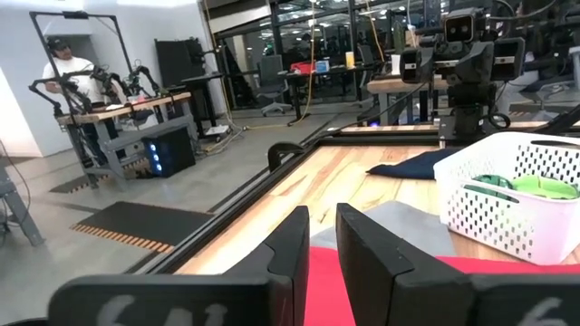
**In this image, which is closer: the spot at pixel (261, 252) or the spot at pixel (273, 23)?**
the spot at pixel (261, 252)

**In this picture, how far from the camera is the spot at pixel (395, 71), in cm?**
209 cm

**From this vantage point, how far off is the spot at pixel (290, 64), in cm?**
491 cm

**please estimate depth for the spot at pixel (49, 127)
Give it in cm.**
409 cm

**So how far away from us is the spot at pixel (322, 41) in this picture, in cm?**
462 cm

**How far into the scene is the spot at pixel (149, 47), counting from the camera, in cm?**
431 cm

